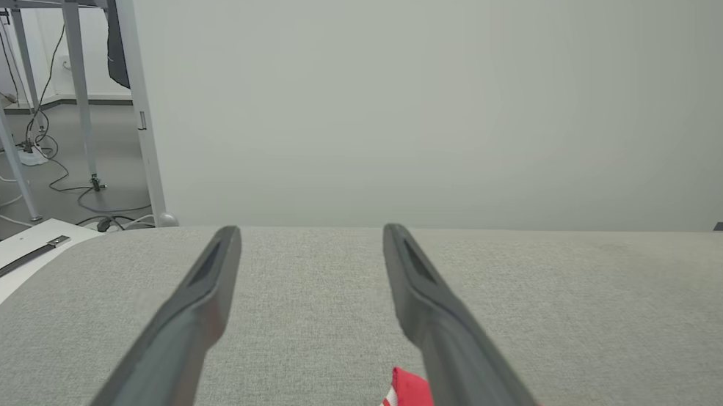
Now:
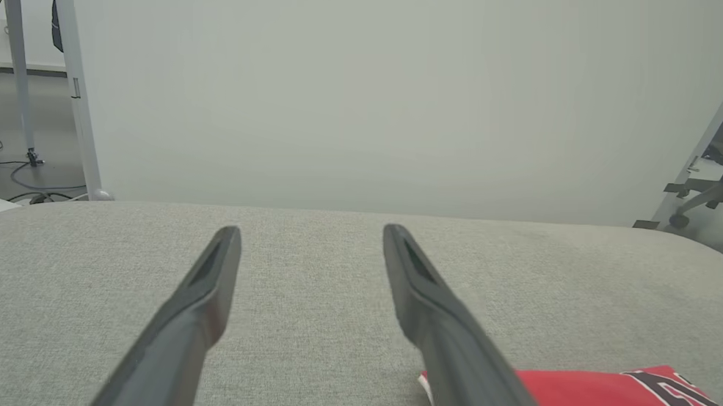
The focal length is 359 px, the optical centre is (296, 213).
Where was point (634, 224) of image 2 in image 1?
[714, 227]
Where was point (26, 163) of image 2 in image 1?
[90, 188]
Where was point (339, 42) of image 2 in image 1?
[392, 59]
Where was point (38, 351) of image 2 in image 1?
hidden
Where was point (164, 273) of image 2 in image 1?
[245, 299]
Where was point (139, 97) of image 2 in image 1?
[200, 126]
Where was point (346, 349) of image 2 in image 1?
hidden
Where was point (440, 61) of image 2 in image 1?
[497, 70]
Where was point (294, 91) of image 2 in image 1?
[348, 110]
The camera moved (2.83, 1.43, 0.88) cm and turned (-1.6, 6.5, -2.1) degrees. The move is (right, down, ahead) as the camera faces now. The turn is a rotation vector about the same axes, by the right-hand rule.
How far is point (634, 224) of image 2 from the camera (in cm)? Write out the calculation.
In image 1: (714, 227)
Lens distortion: too large to triangulate
Depth ≈ 69.6 cm
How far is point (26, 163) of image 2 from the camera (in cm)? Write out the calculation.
In image 1: (90, 188)
Lens distortion: small
Without the rotation = (90, 188) rotated by (1.6, -6.5, 2.1) degrees = (33, 167)
Shift in x = 33 - 26 = 7 px, too small to triangulate
Depth ≈ 119.1 cm
